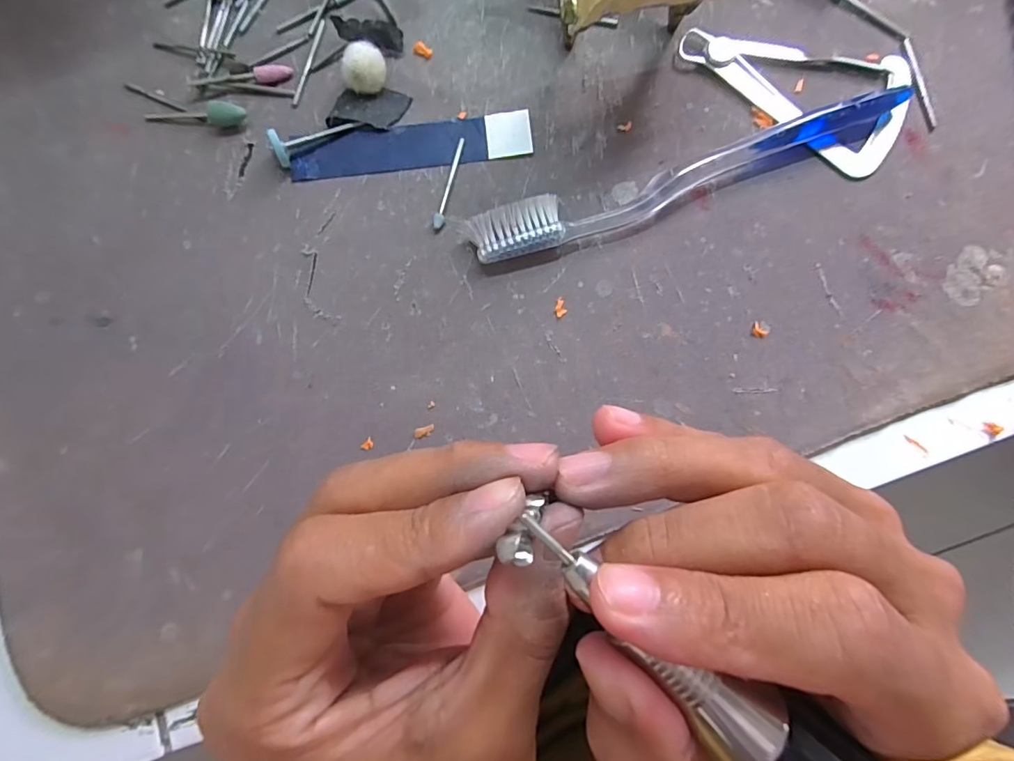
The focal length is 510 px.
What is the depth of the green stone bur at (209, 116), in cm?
21.7
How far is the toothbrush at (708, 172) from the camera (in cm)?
20.7
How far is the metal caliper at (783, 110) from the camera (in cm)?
21.8
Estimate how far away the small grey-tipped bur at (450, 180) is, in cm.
21.2
